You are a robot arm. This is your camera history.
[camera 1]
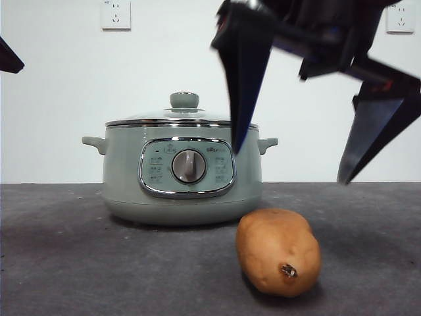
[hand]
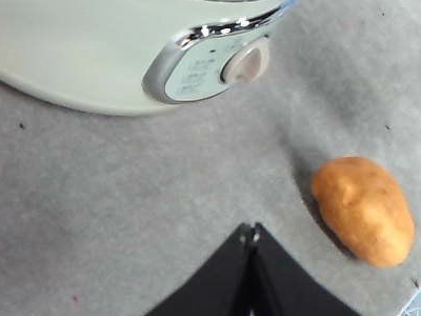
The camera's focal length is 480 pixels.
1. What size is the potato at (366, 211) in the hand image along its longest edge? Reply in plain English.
Roughly 95 millimetres.
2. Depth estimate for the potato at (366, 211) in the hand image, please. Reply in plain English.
Approximately 360 millimetres.
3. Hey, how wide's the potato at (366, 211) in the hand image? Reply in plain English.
It's about 65 millimetres across.
